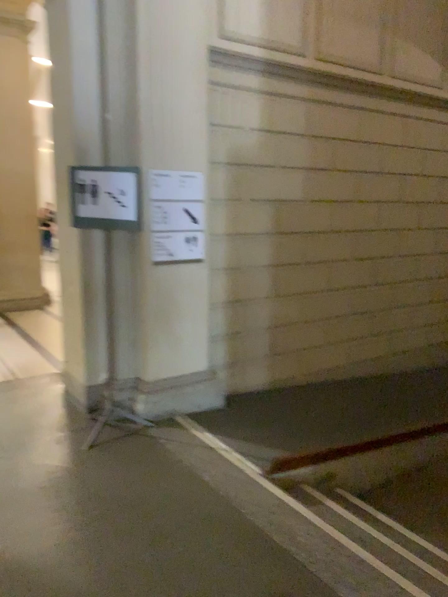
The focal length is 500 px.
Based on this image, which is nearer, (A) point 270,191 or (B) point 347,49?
(A) point 270,191

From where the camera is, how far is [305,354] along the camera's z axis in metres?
4.82

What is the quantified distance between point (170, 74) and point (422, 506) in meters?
3.40

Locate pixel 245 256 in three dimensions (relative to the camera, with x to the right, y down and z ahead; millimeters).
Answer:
(172, -344, 4262)

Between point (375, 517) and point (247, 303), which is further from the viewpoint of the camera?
point (247, 303)

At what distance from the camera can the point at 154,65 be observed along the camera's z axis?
3.40 m

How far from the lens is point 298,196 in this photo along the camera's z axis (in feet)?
14.8

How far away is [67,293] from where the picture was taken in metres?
3.95

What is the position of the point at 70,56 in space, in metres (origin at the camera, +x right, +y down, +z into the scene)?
(-1.08, -1.67, 3.46)

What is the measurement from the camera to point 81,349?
154 inches

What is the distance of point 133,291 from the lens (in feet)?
11.9

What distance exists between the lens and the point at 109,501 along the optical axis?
2662 mm

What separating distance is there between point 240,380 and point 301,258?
1251mm

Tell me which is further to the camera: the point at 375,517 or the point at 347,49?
the point at 347,49

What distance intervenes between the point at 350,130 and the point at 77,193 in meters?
2.72

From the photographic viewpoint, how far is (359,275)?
16.3 ft

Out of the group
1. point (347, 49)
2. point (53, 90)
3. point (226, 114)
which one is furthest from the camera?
point (347, 49)

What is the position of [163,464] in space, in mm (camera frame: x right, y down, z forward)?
(-377, 1024, 3049)

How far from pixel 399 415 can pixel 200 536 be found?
2326 millimetres

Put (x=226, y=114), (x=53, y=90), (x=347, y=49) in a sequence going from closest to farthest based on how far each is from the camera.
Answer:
(x=53, y=90) < (x=226, y=114) < (x=347, y=49)

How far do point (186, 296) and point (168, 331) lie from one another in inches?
11.9

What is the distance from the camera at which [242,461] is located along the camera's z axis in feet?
10.1

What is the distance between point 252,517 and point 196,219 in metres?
2.13
